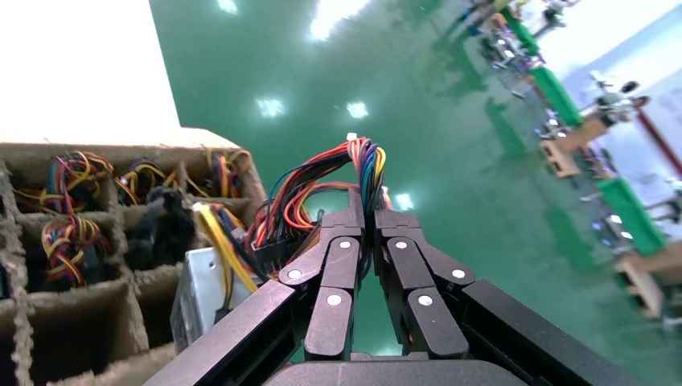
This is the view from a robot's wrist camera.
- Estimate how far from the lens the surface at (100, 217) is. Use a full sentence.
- The camera is separated from the surface at (100, 217) by 399 millimeters.
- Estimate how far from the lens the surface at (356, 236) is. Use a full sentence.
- The camera is separated from the surface at (356, 236) by 123 millimeters.
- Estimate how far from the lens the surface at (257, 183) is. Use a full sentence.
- The camera is separated from the surface at (257, 183) by 539 millimeters.
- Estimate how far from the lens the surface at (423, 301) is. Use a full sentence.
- The camera is separated from the surface at (423, 301) by 89 millimeters.
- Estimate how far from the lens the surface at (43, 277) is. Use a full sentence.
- The camera is separated from the surface at (43, 277) by 351 millimeters.
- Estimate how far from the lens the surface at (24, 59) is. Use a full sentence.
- The camera is separated from the surface at (24, 59) by 651 millimeters.
